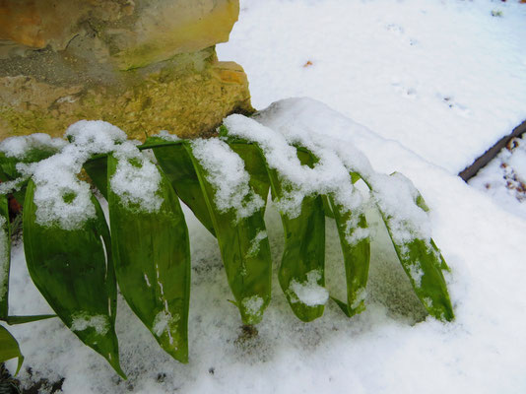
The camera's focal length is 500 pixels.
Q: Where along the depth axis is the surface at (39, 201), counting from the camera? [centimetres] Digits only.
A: 27.1
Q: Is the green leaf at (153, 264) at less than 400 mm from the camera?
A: Yep
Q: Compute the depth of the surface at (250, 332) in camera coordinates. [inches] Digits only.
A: 13.4
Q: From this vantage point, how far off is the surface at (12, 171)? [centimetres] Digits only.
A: 28.7
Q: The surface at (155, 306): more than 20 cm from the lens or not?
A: Yep
